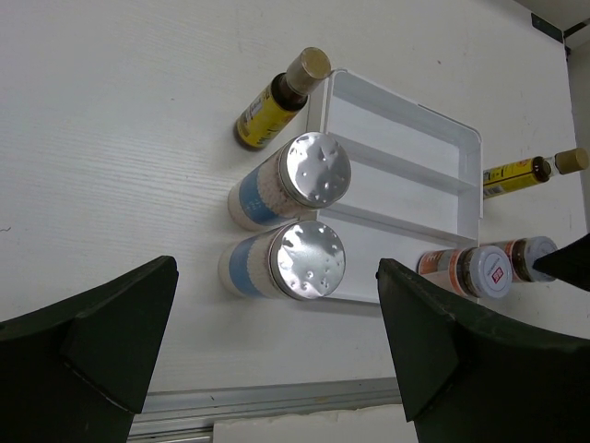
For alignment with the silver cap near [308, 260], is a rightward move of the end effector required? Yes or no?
yes

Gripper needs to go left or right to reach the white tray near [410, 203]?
right

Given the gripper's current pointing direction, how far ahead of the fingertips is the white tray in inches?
10.2

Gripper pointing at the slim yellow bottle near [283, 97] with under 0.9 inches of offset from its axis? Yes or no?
no

